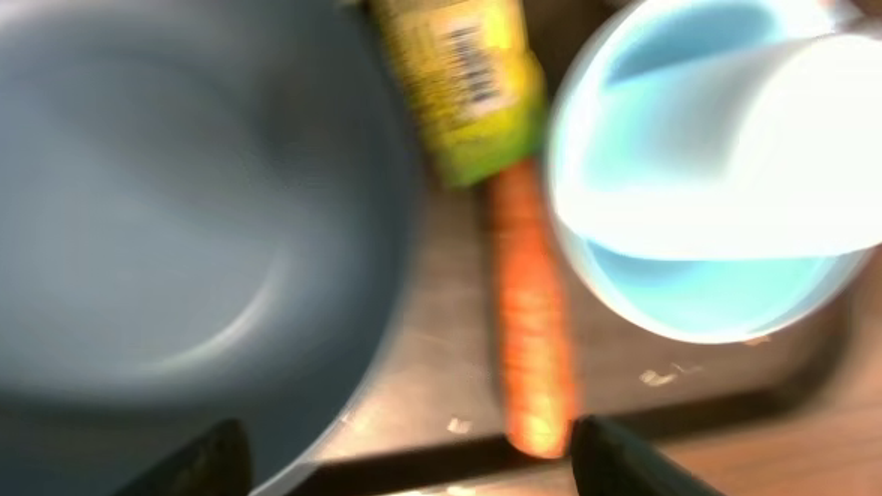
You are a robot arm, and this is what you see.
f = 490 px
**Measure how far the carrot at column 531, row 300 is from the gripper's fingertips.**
0.103 m

